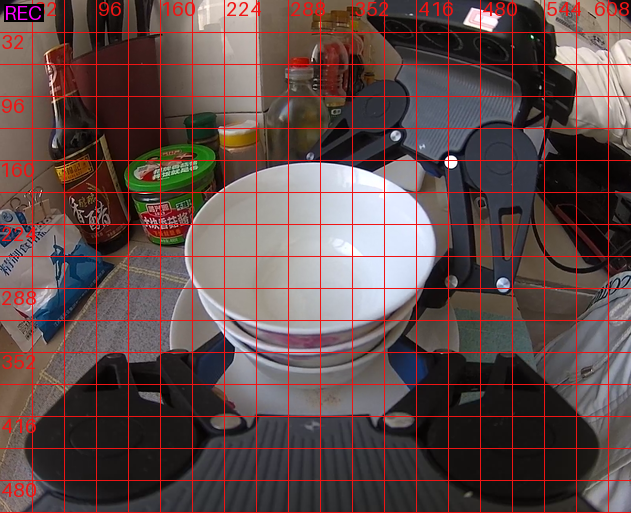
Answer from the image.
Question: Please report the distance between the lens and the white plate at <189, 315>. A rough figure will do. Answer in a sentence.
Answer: The white plate at <189, 315> sits about 18 cm away.

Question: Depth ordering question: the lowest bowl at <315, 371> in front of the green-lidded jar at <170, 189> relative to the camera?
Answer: yes

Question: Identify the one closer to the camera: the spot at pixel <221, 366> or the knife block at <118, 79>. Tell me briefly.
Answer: Closer: the spot at pixel <221, 366>

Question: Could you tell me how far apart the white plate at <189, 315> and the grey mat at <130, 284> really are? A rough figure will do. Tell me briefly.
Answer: Roughly 12 cm in a straight line.

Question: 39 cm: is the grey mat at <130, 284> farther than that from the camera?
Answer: no

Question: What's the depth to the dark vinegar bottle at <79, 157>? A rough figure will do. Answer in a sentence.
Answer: It's about 21 cm away.

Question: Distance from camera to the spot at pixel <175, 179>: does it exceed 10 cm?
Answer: yes

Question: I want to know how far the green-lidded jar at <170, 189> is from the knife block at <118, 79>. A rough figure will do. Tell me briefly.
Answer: About 16 cm apart.

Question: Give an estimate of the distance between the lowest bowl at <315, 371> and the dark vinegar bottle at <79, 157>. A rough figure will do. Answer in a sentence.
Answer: I get 29 cm.

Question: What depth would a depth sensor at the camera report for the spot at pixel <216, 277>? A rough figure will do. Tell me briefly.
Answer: Looks like 13 cm.

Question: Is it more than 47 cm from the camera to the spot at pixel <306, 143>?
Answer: no

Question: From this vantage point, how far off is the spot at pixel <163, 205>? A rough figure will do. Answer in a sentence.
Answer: The depth is 26 cm.

